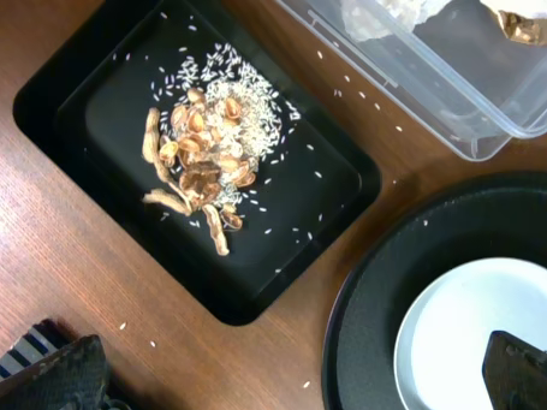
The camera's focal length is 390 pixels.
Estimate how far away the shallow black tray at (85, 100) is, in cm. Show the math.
Physical span: about 27.6 cm
Opposite edges: (80, 29), (315, 257)
Span in pixels = sqrt((315 - 80)^2 + (257 - 29)^2) = 327 px
Distance = focal length * physical span / span in pixels = 390 * 27.6 / 327 = 32.9 cm
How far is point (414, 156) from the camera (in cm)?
36.5
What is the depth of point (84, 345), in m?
0.086
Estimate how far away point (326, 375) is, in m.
0.360
